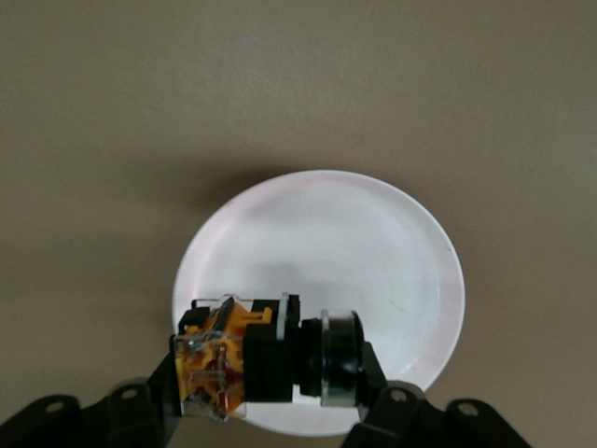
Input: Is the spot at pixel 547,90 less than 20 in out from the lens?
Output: Yes.
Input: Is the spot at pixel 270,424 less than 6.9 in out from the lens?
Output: No.
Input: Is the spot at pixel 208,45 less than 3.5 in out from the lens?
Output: No.
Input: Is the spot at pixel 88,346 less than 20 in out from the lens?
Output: Yes.
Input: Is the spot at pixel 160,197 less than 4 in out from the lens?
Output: No.
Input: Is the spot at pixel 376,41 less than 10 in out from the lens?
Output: Yes.
